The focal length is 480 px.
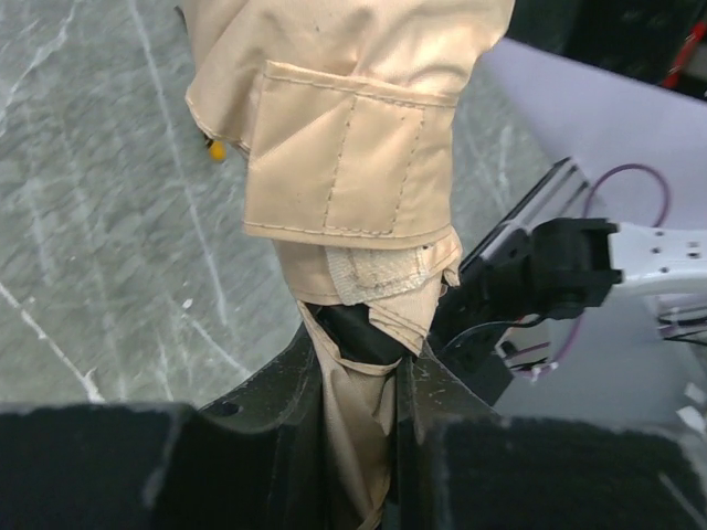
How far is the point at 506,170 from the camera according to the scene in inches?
23.97

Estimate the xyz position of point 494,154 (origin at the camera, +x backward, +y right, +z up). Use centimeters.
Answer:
(-60.6, 18.3, 14.4)

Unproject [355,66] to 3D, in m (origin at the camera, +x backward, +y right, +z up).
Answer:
(-0.081, 0.000, 0.033)

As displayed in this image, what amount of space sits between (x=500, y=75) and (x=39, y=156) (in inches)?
22.30

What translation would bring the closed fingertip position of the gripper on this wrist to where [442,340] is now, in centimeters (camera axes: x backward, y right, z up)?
(-32.3, 8.3, -5.7)

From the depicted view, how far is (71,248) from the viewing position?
0.349m

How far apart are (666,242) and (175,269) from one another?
0.406 meters

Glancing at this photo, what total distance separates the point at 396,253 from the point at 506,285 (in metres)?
0.416

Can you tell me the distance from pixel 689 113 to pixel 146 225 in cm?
61.1

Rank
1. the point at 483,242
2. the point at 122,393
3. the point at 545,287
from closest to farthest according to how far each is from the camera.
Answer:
the point at 122,393 → the point at 545,287 → the point at 483,242

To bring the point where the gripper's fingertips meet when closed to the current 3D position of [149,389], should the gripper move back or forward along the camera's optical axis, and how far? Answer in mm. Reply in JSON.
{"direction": "forward", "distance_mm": 199}

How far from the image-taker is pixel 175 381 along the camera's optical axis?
356mm

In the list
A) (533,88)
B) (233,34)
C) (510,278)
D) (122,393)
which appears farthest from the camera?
(533,88)

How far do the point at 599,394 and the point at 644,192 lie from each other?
291 mm

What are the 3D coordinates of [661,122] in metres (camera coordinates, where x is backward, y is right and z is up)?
(-0.572, 0.391, 0.182)

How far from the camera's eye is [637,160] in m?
0.620

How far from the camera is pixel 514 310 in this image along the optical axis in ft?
1.586

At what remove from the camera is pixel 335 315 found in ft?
0.319

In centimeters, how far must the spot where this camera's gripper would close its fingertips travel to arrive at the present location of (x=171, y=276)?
26.8

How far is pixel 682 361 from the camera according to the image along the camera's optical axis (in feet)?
2.267

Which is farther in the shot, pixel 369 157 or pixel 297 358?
pixel 297 358

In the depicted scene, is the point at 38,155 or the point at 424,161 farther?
the point at 38,155

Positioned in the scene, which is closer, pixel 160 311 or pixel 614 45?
pixel 614 45

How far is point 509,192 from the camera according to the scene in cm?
60.0

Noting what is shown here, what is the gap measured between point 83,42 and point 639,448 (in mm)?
468

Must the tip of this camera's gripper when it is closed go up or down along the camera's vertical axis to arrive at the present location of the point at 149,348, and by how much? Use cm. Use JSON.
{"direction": "down", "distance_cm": 4.2}

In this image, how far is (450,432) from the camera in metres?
0.034
